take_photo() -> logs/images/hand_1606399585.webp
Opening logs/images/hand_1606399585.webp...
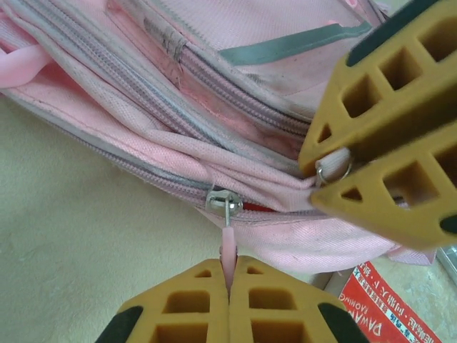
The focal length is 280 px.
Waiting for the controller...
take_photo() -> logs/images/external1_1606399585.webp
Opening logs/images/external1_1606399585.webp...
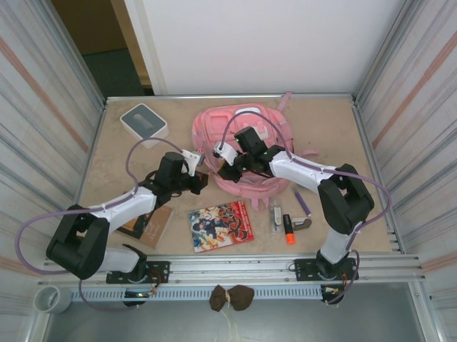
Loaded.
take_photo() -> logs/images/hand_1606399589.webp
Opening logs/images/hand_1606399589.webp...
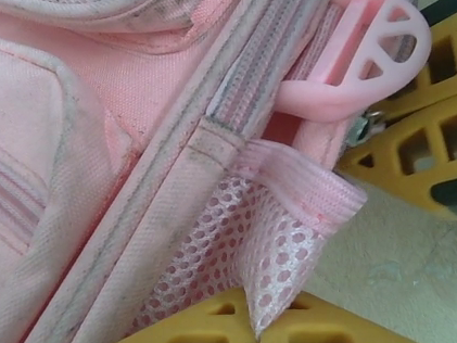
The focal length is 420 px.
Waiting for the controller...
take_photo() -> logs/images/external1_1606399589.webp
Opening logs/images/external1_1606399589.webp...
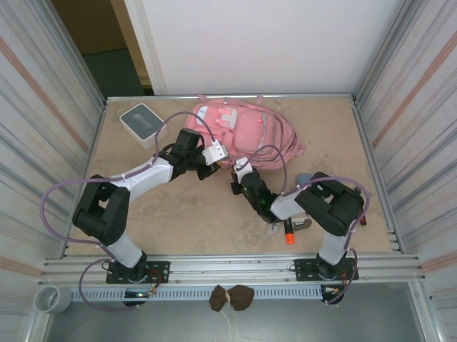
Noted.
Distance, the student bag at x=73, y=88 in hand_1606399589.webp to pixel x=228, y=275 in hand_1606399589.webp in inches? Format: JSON {"value_in": 2.5}
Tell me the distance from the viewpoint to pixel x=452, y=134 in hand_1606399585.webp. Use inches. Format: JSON {"value_in": 2.6}
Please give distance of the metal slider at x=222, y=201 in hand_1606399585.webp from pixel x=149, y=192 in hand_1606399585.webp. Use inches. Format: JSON {"value_in": 4.0}
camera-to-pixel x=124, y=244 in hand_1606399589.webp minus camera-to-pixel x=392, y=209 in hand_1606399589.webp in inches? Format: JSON {"value_in": -4.0}
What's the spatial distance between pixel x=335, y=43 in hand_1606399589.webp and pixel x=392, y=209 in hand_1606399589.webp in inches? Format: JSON {"value_in": 4.6}
